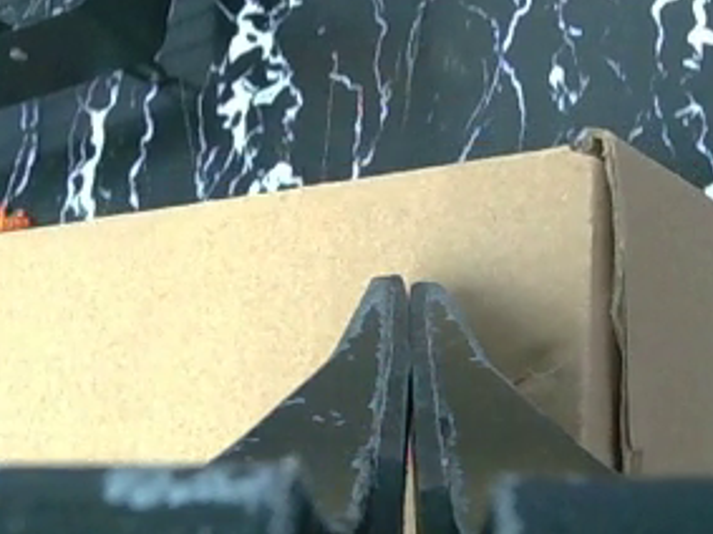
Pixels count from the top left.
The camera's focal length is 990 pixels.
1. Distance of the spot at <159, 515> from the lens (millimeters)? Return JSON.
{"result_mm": 34}
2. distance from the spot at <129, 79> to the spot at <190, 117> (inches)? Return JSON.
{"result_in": 2.2}
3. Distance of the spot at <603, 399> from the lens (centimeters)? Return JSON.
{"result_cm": 14.2}
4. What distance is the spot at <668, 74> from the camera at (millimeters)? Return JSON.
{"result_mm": 345}
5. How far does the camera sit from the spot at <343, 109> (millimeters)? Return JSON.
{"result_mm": 429}
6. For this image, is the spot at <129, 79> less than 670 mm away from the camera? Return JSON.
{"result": true}
